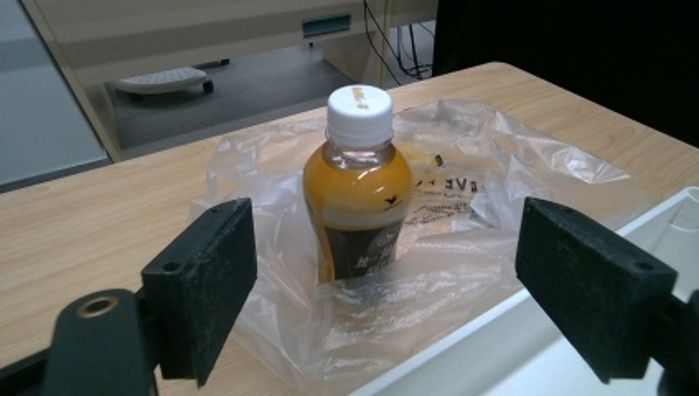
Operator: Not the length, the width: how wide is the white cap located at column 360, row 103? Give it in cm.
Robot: about 2.7 centimeters
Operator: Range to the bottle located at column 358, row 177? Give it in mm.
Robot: about 167 millimeters
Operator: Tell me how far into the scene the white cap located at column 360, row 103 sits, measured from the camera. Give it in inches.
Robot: about 6.2 inches
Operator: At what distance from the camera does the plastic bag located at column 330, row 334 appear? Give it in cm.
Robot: about 16.5 centimeters
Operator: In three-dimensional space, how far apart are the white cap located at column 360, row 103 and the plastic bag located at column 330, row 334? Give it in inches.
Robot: about 4.2 inches
